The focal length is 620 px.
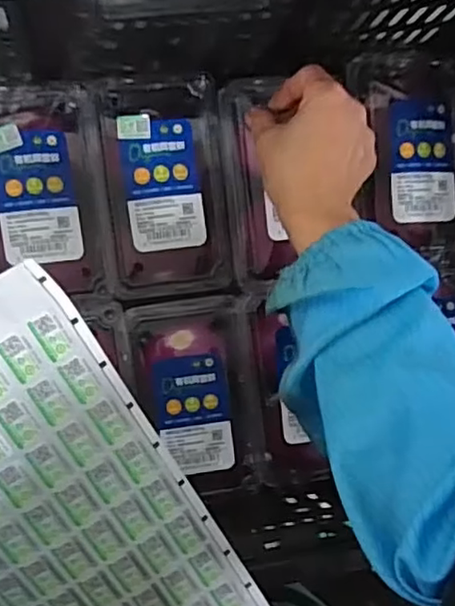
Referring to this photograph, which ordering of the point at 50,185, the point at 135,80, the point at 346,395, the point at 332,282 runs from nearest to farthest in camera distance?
the point at 346,395 < the point at 332,282 < the point at 50,185 < the point at 135,80

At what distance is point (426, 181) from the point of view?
1.824 ft

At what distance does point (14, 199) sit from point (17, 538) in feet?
0.883

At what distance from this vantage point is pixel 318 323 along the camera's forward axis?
1.332ft

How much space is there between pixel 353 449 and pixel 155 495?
0.385 ft

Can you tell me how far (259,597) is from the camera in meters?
0.379

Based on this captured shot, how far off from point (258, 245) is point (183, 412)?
0.505ft

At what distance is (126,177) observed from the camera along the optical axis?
1.670 feet

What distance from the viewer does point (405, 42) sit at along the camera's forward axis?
0.564 meters

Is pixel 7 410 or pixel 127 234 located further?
pixel 127 234

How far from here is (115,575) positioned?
1.130 ft

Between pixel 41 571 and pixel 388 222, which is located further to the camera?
pixel 388 222

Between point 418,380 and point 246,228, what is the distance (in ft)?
0.800

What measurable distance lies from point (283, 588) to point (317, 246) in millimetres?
373

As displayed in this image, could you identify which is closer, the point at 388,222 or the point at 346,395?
the point at 346,395

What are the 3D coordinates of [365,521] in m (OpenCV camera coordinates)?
(0.075, 0.119, 0.330)

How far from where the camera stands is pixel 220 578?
1.208ft

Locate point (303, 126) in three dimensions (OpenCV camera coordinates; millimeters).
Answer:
(52, -120, 460)

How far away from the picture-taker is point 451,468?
300 mm

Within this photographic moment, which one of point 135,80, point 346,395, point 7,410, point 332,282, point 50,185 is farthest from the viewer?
point 135,80

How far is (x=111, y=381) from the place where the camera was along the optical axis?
13.49 inches

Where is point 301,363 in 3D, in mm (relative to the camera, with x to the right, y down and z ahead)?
(48, 41, 409)
